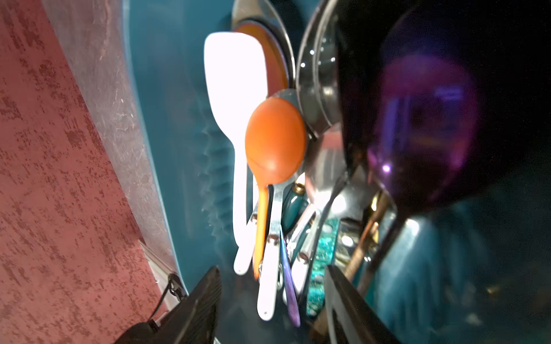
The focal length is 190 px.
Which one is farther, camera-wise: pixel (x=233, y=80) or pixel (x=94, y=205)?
pixel (x=94, y=205)
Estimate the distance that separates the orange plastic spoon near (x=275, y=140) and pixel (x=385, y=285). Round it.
4in
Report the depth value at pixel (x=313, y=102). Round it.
3in
